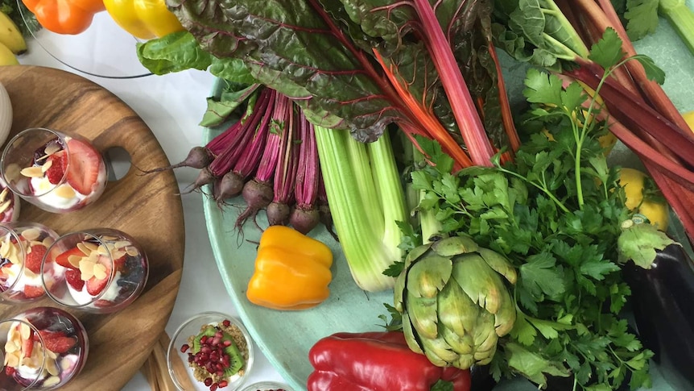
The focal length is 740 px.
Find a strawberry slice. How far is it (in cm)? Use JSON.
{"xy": [82, 166], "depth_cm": 60.7}
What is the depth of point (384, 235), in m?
0.593
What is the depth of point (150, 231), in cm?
62.8
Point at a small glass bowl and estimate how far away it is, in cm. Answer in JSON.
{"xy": [95, 270], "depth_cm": 58.9}
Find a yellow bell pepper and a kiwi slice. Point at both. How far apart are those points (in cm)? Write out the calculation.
Yellow bell pepper: at (290, 271), depth ≈ 59.3 cm
Kiwi slice: at (233, 356), depth ≈ 65.2 cm
Difference across the image ≈ 9.8 cm
Depth difference = 65.2 - 59.3 = 5.9 cm
Total distance = √(difference across the image² + depth difference²) = √(9.8² + 5.9²) = 11.4 cm
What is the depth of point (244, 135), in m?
0.612
